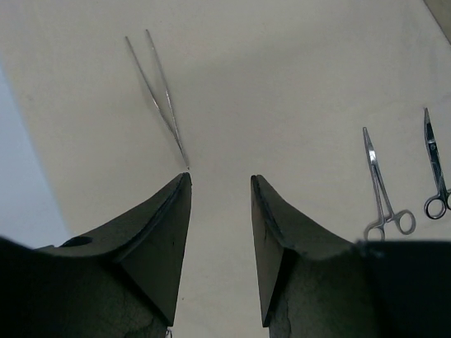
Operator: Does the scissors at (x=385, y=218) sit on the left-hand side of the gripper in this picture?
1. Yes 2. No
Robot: 2. No
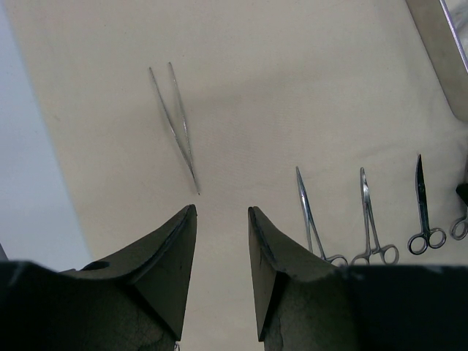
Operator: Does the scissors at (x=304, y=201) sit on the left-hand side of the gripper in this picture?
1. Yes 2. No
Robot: 2. No
